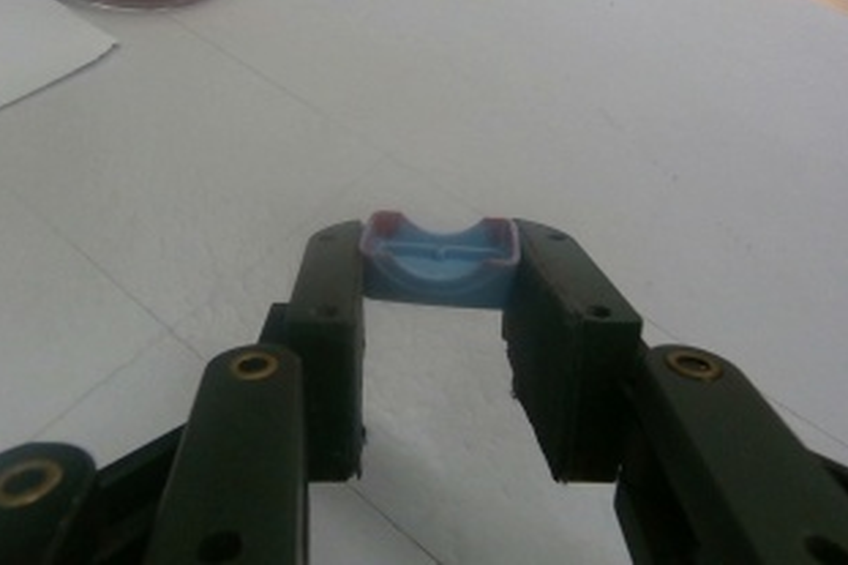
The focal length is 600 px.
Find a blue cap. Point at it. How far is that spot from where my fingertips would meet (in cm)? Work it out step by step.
Where the fingertips would meet: at (430, 271), depth ≈ 11.2 cm
Blue cap: at (440, 263), depth ≈ 8.5 cm
Forward = object depth − fingertip depth = 8.5 − 11.2 = -2.7 cm
Right of the fingertips ≈ -0.1 cm
Down from the fingertips ≈ -0.3 cm
Total distance = √(forward² + right² + down²) = √((-2.7)² + (-0.1)² + (-0.3)²) = 2.7 cm
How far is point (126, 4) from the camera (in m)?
0.227
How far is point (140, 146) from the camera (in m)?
0.184
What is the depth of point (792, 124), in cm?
25.6
